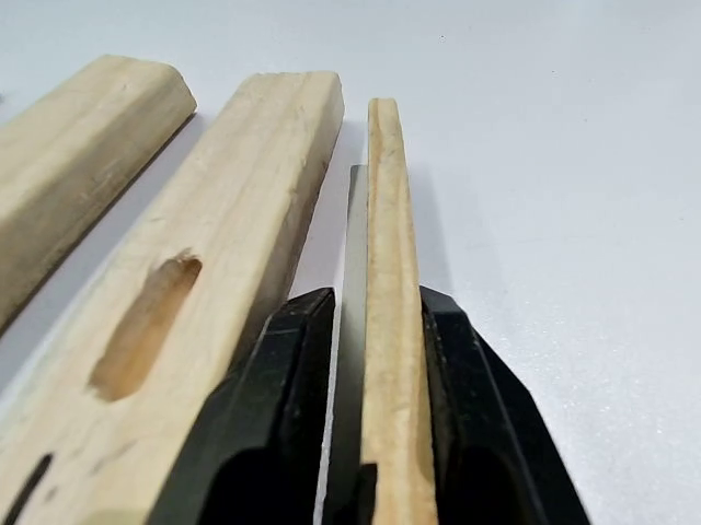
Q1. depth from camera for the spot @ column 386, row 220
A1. 8.8 cm

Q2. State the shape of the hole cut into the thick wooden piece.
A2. An elongated slot with rounded ends

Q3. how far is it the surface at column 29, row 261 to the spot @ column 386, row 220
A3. 10.5 cm

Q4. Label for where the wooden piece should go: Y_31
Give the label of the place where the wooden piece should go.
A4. The wooden piece should go to Y_31.

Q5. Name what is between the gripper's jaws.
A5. A narrow wooden piece and a flat grey strip

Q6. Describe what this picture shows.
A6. Black gripper jaws are around a narrow piece of wood and a grey strip, with two thicker pale wooden pieces to the left on a smooth white surface.

